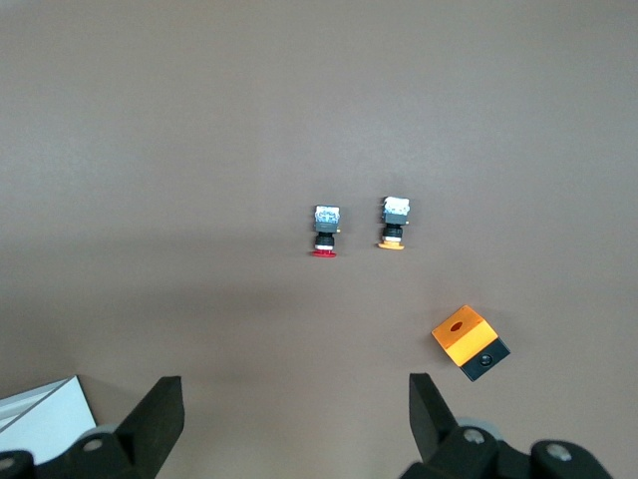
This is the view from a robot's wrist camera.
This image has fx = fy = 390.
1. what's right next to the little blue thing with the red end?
a similar little blue thing with a yellow end
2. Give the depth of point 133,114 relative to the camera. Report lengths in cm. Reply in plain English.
Point 133,114 sits 57.3 cm from the camera.
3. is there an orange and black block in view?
yes, there is
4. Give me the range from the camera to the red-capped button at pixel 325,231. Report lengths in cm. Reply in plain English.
The estimated depth of the red-capped button at pixel 325,231 from the camera is 56.7 cm.
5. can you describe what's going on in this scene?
a plain grey surface has two small blue, white and black pieces near the middle, one with a red end and one with a yellow end. an orange and black block sits off to the right, and part of a white object shows at the lower left. the black gripper fingers reach in from the bottom and aren't holding anything.
